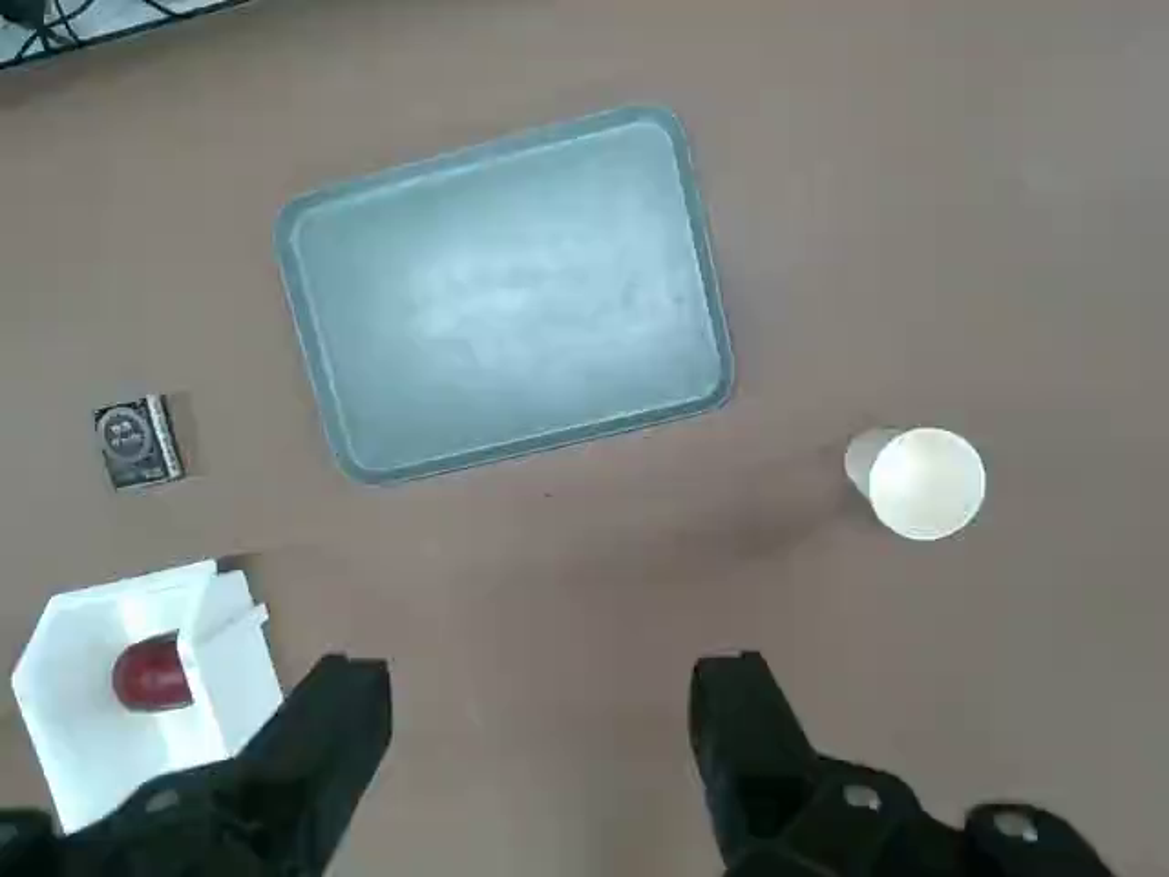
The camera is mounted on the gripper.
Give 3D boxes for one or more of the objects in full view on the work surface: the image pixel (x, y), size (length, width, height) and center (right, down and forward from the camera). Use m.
white paper cup: [919, 483], [0.077, 0.074, 0.105], [0.240, 0.026, 0.534] m

